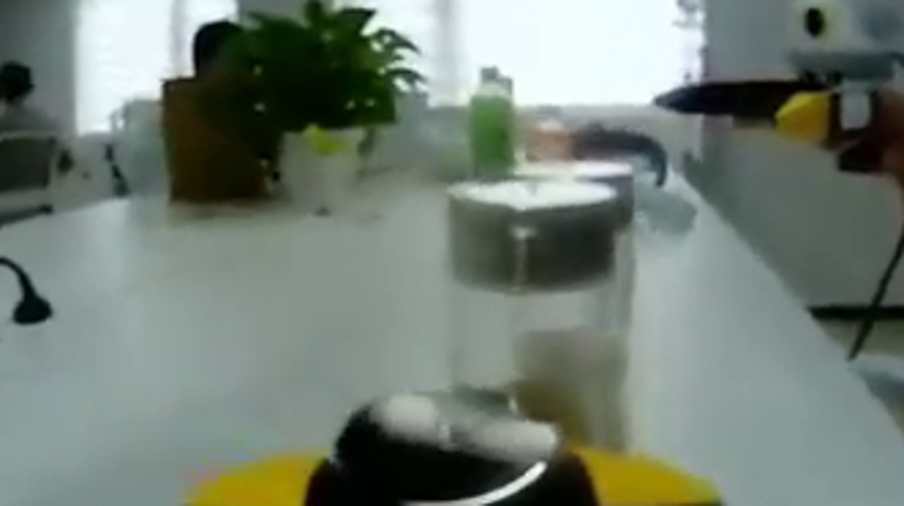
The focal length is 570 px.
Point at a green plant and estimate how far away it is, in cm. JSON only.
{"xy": [333, 72], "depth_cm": 93.2}
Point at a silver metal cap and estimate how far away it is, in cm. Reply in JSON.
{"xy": [526, 235], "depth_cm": 16.2}
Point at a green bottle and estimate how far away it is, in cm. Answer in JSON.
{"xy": [488, 107], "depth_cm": 79.5}
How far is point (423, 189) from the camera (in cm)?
112.0
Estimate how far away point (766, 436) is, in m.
0.221
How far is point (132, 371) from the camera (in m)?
0.308
